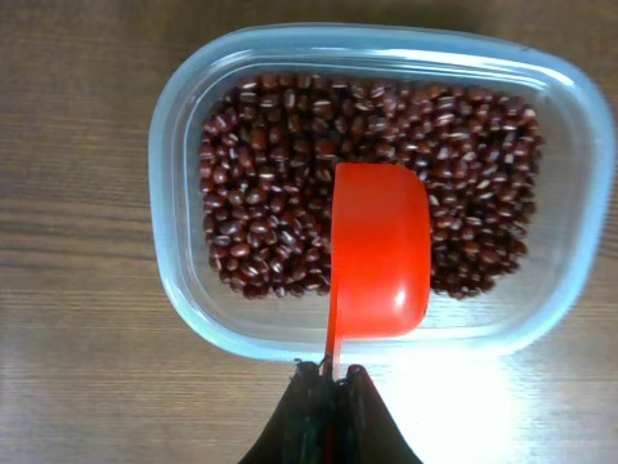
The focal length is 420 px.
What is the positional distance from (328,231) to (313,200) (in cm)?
1.4

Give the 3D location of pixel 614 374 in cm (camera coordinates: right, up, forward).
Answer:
(20.2, -9.4, 26.0)

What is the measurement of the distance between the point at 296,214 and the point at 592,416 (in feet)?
0.85

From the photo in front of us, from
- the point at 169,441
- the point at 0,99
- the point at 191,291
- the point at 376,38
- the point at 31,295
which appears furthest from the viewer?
the point at 169,441

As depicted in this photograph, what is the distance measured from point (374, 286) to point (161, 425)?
0.718ft

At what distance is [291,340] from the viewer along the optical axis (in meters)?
0.17

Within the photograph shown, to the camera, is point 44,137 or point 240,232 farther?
point 44,137

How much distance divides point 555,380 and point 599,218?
0.16 m

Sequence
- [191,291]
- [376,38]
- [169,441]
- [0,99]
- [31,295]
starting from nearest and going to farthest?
[376,38] → [191,291] → [0,99] → [31,295] → [169,441]

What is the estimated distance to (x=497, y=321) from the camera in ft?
0.80

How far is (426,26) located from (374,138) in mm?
76

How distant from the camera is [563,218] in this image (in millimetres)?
158

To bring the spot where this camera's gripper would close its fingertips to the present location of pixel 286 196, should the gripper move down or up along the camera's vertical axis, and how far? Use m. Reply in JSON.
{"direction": "up", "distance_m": 0.049}

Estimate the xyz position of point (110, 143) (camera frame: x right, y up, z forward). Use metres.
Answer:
(-0.096, 0.043, 0.210)

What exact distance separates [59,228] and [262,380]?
0.453ft

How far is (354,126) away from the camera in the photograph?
0.527 feet

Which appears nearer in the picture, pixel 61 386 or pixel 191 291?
pixel 191 291

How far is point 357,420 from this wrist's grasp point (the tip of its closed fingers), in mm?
29

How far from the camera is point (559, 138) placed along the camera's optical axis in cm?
15.4

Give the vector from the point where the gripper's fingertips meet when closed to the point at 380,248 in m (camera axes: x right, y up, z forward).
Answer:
(0.011, 0.031, 0.007)

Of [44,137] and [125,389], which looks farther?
[125,389]

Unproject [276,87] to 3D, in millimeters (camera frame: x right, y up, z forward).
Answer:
(-12, 53, 154)

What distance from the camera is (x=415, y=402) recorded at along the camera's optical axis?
261mm

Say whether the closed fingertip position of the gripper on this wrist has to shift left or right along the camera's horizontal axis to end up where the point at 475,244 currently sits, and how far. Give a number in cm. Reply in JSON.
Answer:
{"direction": "right", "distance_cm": 6.8}

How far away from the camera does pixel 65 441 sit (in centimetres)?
26.3

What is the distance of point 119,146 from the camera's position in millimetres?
210

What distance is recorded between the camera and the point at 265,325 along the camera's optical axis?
0.570 feet
